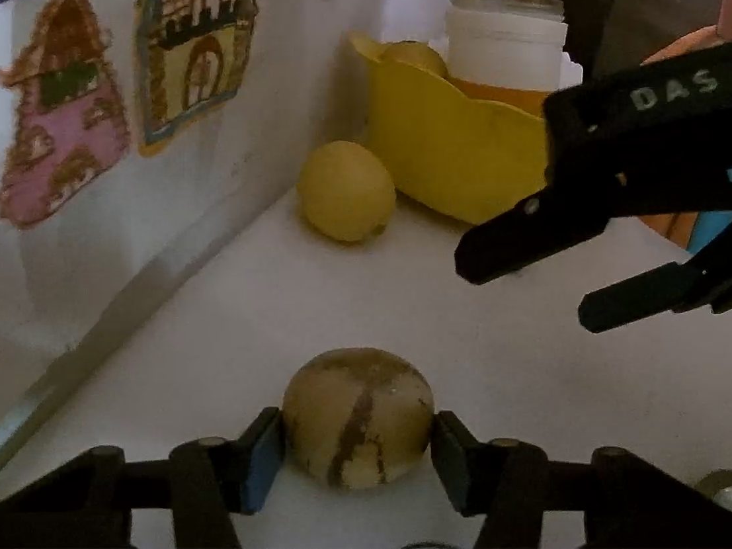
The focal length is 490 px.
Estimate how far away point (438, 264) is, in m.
0.284
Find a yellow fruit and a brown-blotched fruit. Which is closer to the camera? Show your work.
Yellow fruit: pixel (345, 190), depth ≈ 25.8 cm
Brown-blotched fruit: pixel (358, 417), depth ≈ 14.0 cm
Comparison: 14.0 < 25.8
Closer to the camera: brown-blotched fruit
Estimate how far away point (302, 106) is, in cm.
28.1
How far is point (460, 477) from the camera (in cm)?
11.7
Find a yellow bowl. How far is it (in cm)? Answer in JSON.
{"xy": [453, 156], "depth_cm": 28.0}
